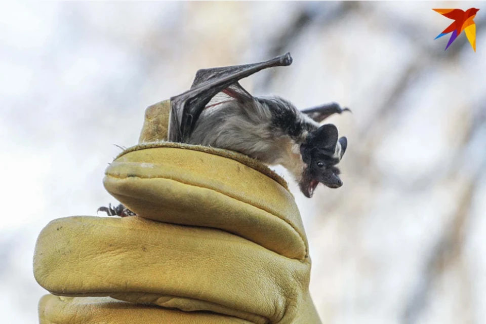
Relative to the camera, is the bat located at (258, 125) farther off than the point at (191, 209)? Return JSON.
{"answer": true}
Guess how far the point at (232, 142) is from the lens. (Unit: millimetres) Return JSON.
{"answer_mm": 214}
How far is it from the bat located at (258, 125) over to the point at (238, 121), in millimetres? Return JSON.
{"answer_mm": 7}
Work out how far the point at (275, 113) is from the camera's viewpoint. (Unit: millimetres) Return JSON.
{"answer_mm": 225}
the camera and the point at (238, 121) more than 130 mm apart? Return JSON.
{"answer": true}
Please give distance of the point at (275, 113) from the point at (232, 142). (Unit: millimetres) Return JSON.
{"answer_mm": 21}
